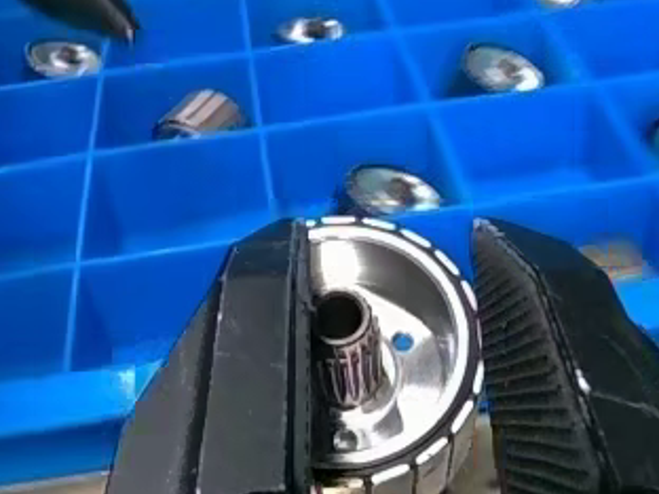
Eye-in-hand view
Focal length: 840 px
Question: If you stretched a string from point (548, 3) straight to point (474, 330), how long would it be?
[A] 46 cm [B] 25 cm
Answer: B

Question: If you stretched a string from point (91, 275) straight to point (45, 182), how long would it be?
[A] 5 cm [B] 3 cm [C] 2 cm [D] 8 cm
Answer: A

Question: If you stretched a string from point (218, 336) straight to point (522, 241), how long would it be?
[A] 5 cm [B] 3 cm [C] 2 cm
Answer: B

